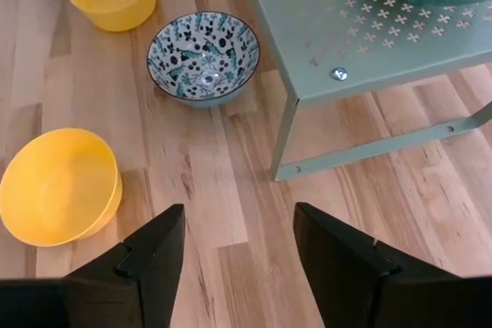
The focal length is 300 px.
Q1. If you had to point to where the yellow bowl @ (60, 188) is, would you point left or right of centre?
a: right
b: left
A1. b

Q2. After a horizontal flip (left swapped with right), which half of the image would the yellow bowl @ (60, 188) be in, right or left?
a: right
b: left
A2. a

